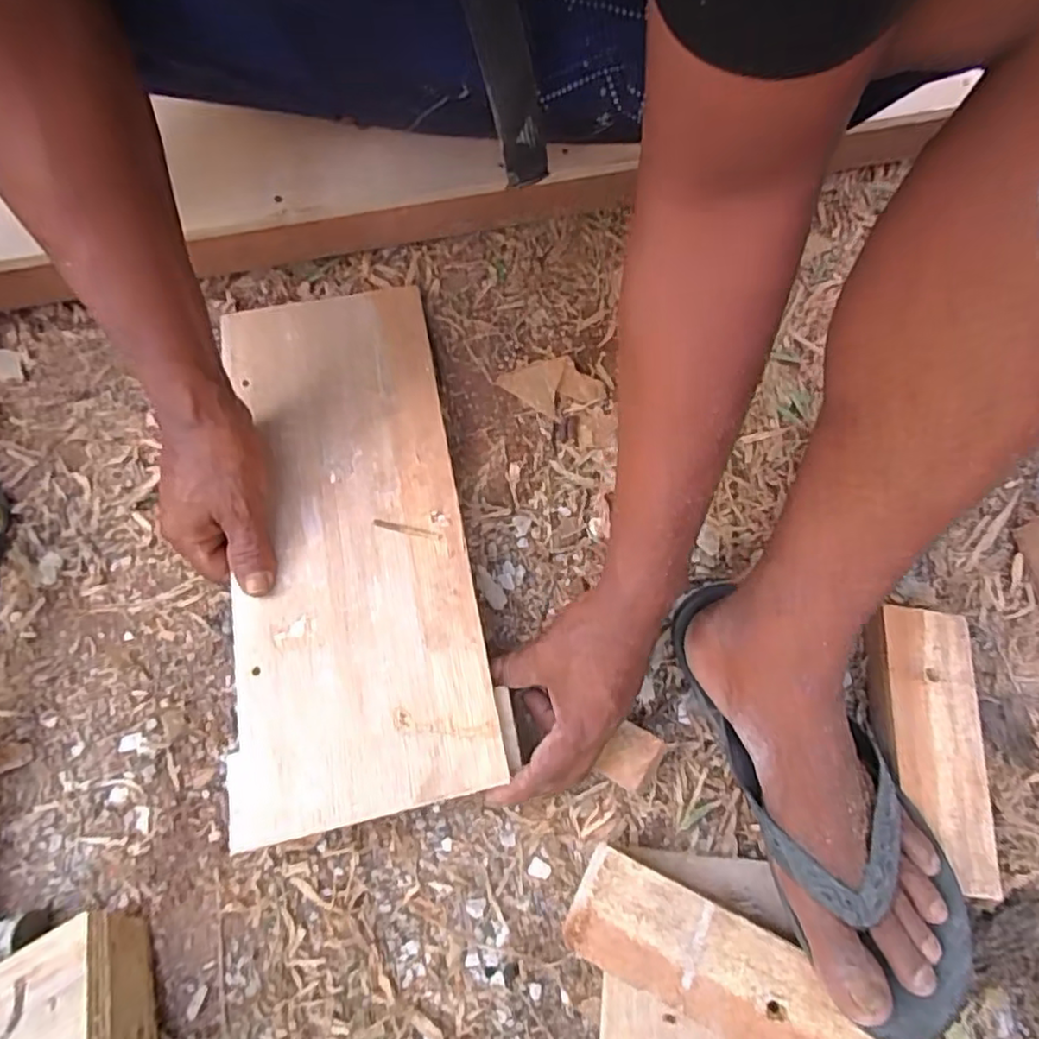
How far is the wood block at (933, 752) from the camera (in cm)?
43.8
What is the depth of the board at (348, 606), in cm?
46.3
